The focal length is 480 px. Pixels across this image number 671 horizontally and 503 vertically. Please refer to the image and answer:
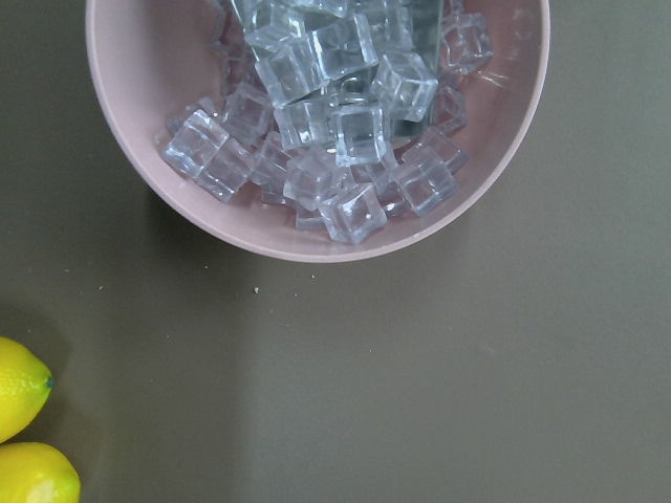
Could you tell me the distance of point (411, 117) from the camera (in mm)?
224

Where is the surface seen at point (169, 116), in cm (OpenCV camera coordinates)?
(-8.9, -7.1, 25.8)

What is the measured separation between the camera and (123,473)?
32.0cm

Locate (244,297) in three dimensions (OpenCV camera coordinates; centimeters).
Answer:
(-6.0, 3.1, 31.4)

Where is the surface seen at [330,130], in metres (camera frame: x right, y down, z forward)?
(-0.003, -0.055, 0.223)

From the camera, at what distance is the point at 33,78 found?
0.981 feet

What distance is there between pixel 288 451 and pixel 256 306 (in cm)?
10.0

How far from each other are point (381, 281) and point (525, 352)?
0.356 ft

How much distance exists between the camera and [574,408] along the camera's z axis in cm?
32.7

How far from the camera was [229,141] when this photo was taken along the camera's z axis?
0.811 feet

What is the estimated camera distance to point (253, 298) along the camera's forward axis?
1.031 feet

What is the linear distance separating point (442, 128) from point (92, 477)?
314mm

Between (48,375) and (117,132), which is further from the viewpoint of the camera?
(48,375)

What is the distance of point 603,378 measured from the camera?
0.33 meters

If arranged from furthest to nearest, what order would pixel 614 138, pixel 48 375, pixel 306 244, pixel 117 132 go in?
pixel 614 138
pixel 48 375
pixel 306 244
pixel 117 132

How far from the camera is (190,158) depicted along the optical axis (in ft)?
0.79

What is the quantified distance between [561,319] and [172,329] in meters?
0.26

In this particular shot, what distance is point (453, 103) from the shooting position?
10.41 inches

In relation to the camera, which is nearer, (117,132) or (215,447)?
(117,132)

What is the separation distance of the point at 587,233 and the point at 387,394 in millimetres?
169

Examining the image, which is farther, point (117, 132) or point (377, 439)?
point (377, 439)

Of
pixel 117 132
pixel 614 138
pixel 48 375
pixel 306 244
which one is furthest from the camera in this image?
pixel 614 138

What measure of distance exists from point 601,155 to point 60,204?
1.140ft
